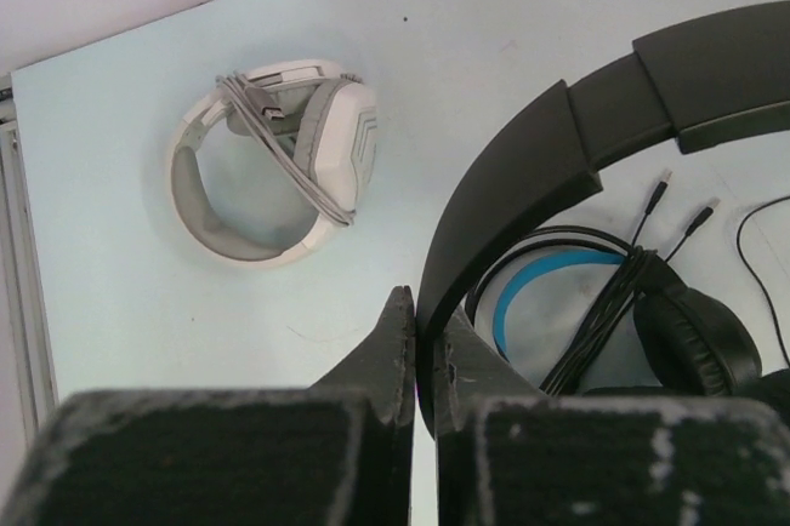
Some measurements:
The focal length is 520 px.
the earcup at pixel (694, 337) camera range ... 36.6cm
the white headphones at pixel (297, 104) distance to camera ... 43.6cm
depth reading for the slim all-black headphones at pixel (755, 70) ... 7.0cm
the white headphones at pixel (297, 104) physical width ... 18.9cm
